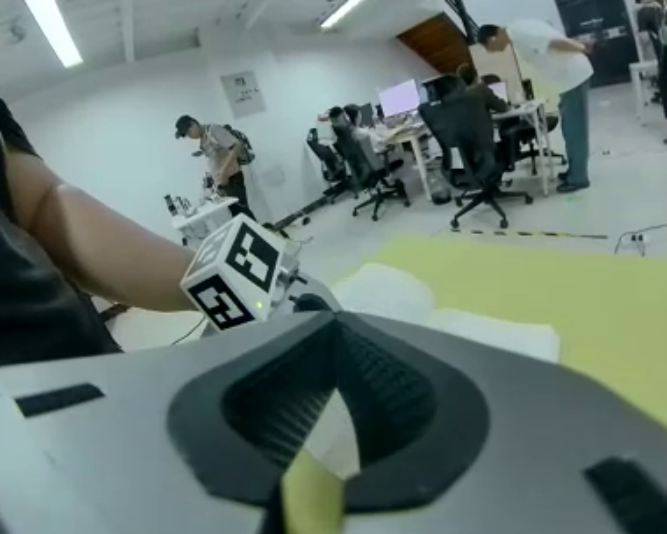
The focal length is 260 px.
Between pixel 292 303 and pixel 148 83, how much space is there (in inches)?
144.47

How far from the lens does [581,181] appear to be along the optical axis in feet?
5.117

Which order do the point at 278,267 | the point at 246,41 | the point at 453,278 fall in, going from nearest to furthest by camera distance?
1. the point at 278,267
2. the point at 453,278
3. the point at 246,41

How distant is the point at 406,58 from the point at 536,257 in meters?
6.024

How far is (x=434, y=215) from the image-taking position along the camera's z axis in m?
2.344

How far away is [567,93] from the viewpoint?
121.1 centimetres

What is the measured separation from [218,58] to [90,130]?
1845mm

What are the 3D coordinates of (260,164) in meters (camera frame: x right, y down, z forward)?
(-0.991, -1.334, 3.272)

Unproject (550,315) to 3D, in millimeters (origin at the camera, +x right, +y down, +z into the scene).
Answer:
(299, 86, 324)

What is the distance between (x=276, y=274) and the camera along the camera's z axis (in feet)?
0.832

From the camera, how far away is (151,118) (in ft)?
8.004

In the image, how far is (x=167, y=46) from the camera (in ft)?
7.358

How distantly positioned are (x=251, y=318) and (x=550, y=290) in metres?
0.417

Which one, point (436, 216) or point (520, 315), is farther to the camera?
point (436, 216)

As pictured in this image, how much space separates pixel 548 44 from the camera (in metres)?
1.028

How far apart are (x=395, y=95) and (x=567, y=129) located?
2.075m

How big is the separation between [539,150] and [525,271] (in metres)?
1.971

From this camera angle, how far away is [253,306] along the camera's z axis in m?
0.217

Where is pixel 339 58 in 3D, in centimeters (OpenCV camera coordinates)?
(10.7, -347.5, 355.4)

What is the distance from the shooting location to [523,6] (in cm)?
315.0

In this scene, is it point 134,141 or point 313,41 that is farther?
point 313,41

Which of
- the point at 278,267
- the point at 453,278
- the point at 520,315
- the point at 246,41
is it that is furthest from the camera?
the point at 246,41

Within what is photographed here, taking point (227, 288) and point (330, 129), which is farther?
point (330, 129)
